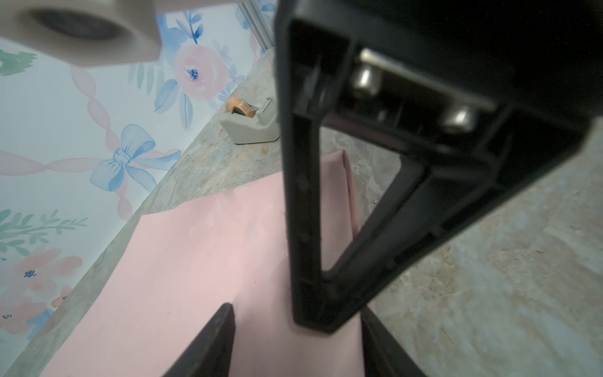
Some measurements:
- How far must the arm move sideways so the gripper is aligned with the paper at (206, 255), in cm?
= left: 5.6
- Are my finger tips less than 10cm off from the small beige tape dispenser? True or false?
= false
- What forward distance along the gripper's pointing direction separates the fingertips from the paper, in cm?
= 4.2
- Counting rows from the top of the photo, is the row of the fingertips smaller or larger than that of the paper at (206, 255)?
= larger
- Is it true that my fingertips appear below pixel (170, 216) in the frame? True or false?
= true
